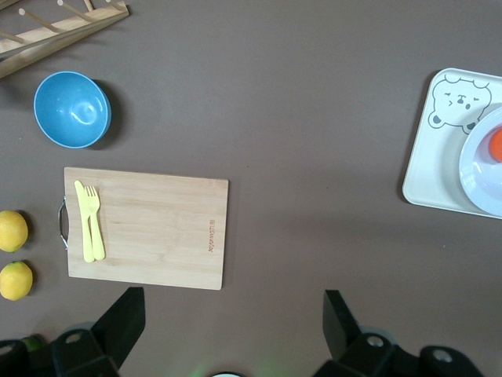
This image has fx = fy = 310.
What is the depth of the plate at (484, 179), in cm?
62.0
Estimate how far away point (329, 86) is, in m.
0.582
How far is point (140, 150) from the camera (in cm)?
60.6
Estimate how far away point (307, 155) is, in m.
0.607
